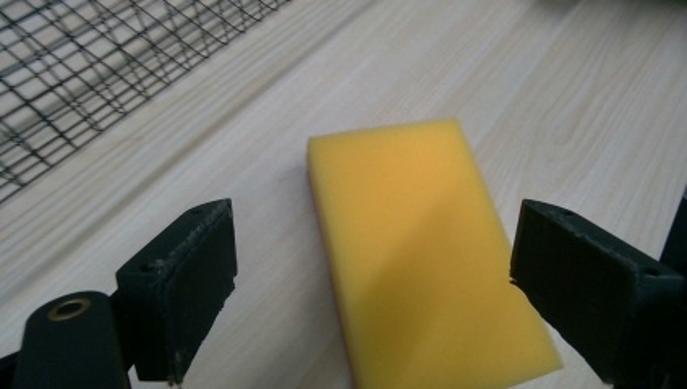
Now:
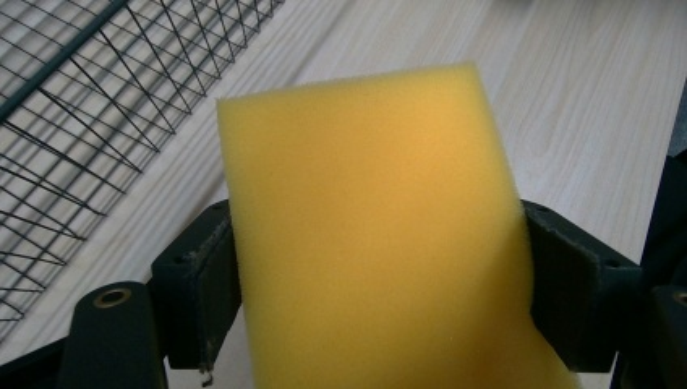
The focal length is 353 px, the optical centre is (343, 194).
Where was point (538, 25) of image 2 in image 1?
[572, 31]
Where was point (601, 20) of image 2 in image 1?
[635, 38]
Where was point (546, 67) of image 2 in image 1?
[576, 68]
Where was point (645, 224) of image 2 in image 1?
[665, 229]
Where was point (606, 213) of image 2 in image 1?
[624, 210]
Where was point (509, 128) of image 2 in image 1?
[533, 114]
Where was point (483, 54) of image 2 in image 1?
[515, 46]
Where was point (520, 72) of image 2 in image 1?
[550, 68]
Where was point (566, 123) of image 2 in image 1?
[590, 121]
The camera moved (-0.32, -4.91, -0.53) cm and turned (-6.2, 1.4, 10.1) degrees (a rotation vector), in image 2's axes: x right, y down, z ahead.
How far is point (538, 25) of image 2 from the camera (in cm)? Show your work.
Same point in image 1: (572, 31)
Lens distortion: small
With the camera's turn undone = (572, 31) rotated by (6.2, -1.4, -10.1) degrees = (537, -55)
Parallax in y = -55 - 25 = -80 px
Pixels from centre = -55 - 194 = -249 px
Depth = (focal length × move down - pixels from centre × move ahead) / parallax = (353 × (-4.91) - (-249) × (-0.53)) / (-80) = (-1733.23 - 131.97) / (-80) = -1865.2 / (-80) = 23.3 cm
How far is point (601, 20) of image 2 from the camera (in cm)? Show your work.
Same point in image 1: (635, 38)
Lens distortion: small
With the camera's turn undone = (635, 38) rotated by (6.2, -1.4, -10.1) degrees = (602, -58)
Parallax in y = -58 - 20 = -78 px
Pixels from centre = -58 - 194 = -252 px
Depth = (focal length × move down - pixels from centre × move ahead) / parallax = (353 × (-4.91) - (-252) × (-0.53)) / (-78) = (-1733.23 - 133.56) / (-78) = -1866.79 / (-78) = 23.9 cm
